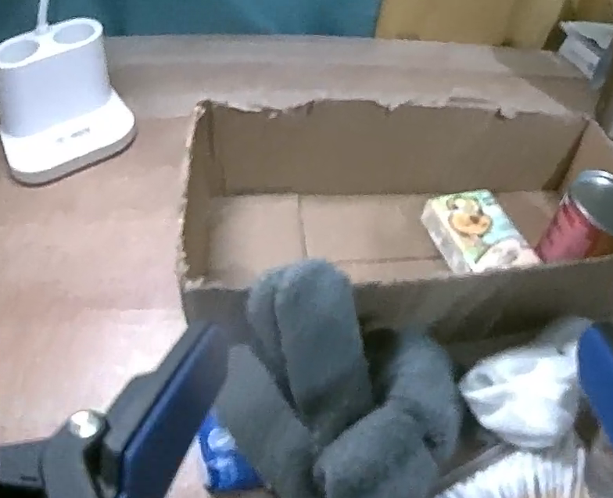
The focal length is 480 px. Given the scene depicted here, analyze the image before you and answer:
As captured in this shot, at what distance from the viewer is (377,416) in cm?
16.3

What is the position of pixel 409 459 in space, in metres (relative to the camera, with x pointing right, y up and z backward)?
(0.032, -0.074, -0.152)

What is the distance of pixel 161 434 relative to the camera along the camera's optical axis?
3.30 inches

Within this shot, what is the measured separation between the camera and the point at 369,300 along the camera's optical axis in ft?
0.608

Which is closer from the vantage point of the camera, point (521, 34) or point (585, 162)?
point (585, 162)

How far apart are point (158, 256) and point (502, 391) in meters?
0.191

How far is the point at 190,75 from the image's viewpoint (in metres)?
0.407

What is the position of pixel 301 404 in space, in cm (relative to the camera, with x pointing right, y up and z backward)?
(-0.3, -5.5, -16.3)

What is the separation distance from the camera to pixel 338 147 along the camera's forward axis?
27.5 centimetres

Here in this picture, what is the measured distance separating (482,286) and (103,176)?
0.250 metres

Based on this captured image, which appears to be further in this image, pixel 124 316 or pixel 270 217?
pixel 270 217

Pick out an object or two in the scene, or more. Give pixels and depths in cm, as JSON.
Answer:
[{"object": "grey cloth", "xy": [339, 397], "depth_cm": 16.3}, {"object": "cartoon tissue pack", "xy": [474, 230], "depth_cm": 25.3}, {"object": "blue packet", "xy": [220, 456], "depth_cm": 17.4}, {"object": "red can", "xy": [597, 217], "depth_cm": 21.0}, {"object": "open cardboard box", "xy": [401, 295], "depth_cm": 18.6}, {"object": "white cloth", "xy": [519, 388], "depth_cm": 17.7}]

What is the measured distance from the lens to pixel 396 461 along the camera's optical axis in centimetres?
14.9

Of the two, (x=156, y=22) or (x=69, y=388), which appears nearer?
(x=69, y=388)

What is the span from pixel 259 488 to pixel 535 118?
0.264 metres

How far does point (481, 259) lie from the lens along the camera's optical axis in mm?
241

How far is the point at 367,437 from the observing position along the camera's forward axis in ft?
0.508

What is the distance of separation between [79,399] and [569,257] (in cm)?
26.0
